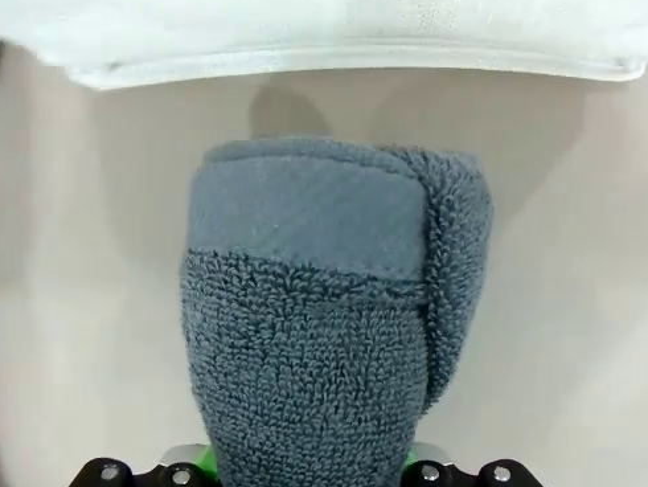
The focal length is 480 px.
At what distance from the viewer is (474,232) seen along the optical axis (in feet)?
0.321

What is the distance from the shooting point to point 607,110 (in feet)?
0.627

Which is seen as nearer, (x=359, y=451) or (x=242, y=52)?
(x=359, y=451)

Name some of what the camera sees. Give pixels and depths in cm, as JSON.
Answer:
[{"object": "dark grey towel", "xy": [322, 311], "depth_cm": 8.9}, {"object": "basket", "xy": [347, 7], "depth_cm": 13.2}]

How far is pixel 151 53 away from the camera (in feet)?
0.537

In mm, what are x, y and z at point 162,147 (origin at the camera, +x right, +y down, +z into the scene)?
(-68, -41, 192)

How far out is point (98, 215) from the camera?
0.647 feet

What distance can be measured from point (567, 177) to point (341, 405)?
165mm

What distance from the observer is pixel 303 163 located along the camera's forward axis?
0.297 ft

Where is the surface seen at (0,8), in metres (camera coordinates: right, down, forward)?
(-0.084, -0.062, 0.093)

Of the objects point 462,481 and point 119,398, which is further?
point 119,398

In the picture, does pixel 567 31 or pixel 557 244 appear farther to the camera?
pixel 557 244

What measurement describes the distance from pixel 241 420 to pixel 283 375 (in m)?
0.014

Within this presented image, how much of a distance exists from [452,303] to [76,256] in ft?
0.576

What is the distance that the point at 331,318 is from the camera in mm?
89

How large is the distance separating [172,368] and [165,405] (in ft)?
0.071

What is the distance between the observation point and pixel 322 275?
0.089m

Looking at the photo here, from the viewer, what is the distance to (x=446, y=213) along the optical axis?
95 millimetres
